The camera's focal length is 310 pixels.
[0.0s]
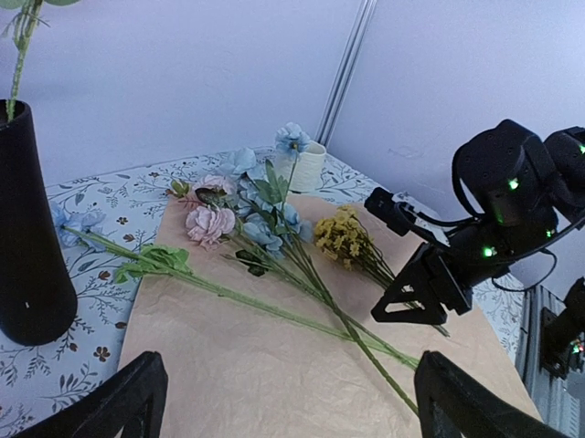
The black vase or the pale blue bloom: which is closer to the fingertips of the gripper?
the black vase
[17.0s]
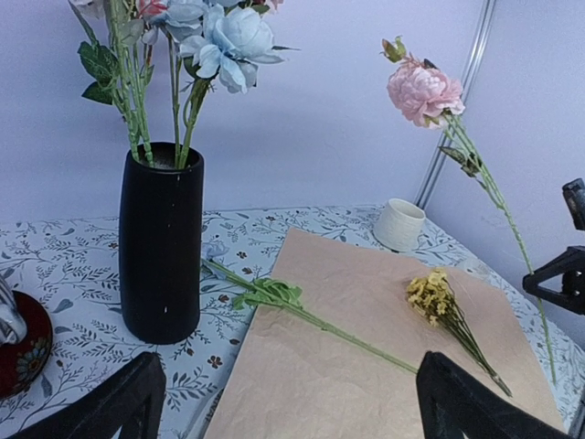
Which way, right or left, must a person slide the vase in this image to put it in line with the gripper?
right
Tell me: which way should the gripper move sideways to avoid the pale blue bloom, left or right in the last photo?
right
